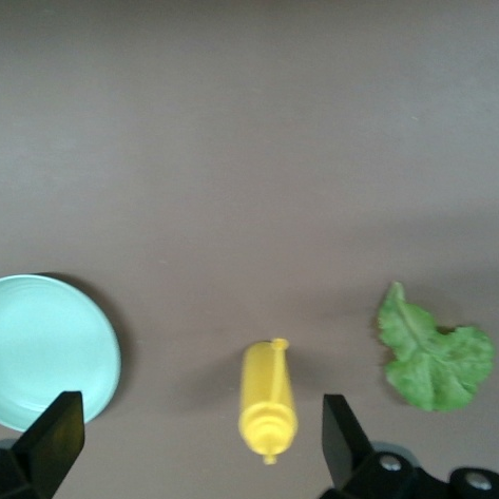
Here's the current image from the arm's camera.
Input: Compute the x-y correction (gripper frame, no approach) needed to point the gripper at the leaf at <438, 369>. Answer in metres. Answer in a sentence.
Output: In gripper coordinates, pointing the fingers straight at the leaf at <438, 369> calls for a shift of 0.249 metres right and 0.107 metres down.
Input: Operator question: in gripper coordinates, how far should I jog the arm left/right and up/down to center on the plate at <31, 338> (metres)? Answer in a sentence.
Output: In the gripper's own frame, pointing the fingers straight at the plate at <31, 338> calls for a shift of 0.230 metres left and 0.078 metres down.
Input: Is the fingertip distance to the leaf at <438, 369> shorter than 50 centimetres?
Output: Yes
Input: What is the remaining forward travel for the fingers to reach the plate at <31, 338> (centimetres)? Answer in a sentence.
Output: Along the gripper's pointing direction, the plate at <31, 338> lies ahead of the fingertips by 31.9 centimetres.
